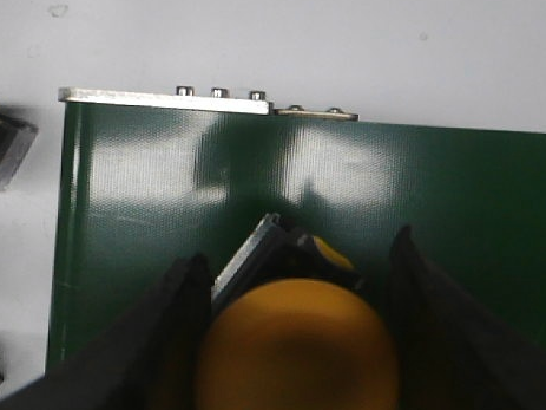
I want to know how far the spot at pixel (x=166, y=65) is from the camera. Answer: 283 millimeters
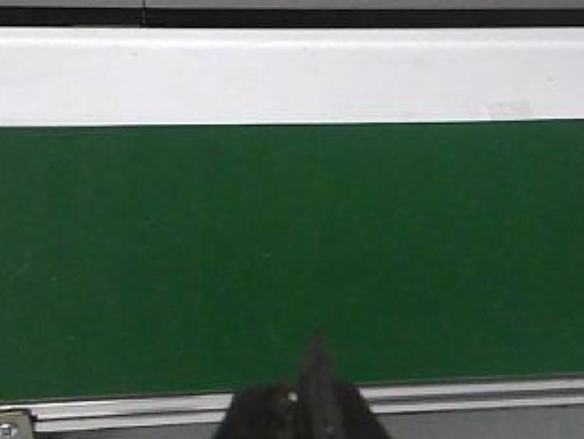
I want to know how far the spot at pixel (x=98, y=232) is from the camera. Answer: 399 millimeters
